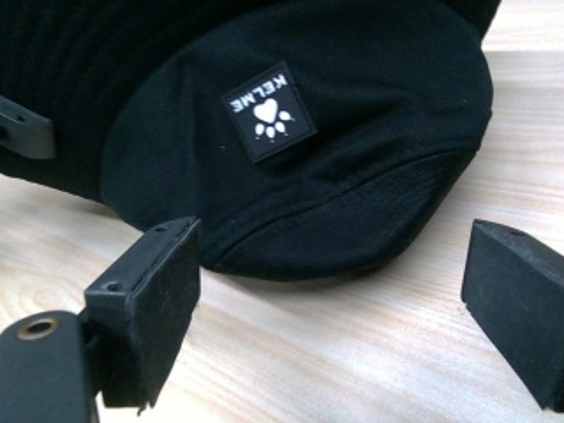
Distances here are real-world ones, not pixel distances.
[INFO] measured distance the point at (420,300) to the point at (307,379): 5 cm
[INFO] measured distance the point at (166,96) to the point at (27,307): 14 cm
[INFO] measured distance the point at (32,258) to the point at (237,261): 16 cm
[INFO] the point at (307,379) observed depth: 14 cm
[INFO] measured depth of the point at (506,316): 8 cm
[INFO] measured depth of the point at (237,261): 16 cm
